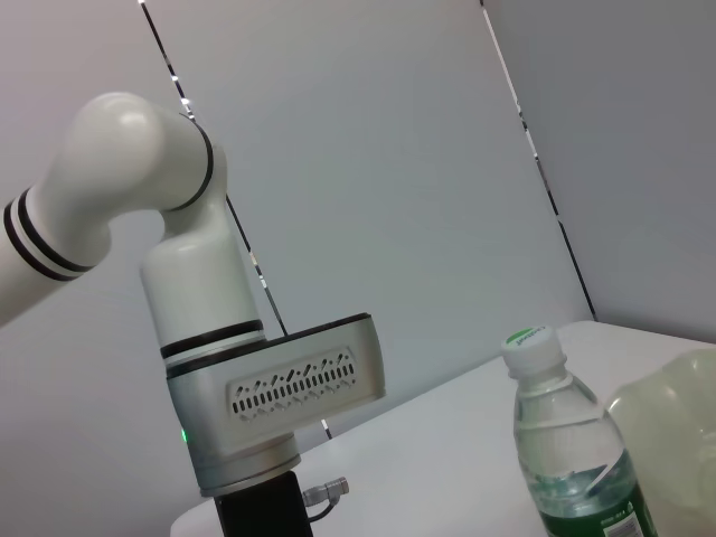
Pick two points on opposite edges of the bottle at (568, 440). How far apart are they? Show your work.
True size ≈ 5.7 cm
Edges: (518, 459), (615, 424)
Size in pixels = sqrt((615 - 518)^2 + (459 - 424)^2) = 103 px
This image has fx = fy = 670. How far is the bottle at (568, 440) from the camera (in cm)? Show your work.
Depth = focal length * true size / size in pixels = 670 * 5.7 / 103 = 37.1 cm
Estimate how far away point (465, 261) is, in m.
0.916
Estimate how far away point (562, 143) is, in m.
0.853
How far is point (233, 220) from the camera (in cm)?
85.2
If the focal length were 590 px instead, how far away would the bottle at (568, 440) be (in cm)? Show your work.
Depth = focal length * true size / size in pixels = 590 * 5.7 / 103 = 32.7 cm
